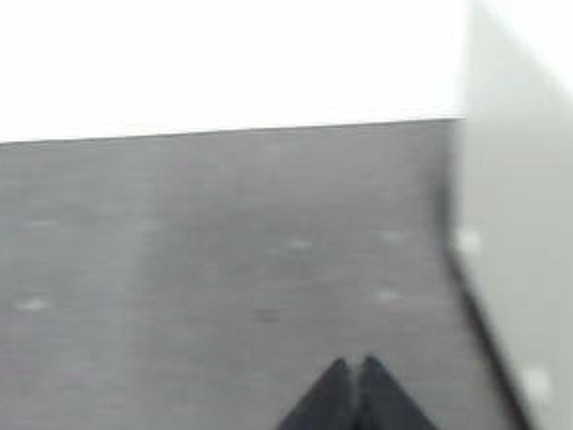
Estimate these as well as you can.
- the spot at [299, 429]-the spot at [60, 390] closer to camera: spot at [299, 429]
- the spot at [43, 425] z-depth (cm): 48
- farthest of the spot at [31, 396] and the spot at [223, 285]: spot at [223, 285]
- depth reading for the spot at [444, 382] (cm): 48
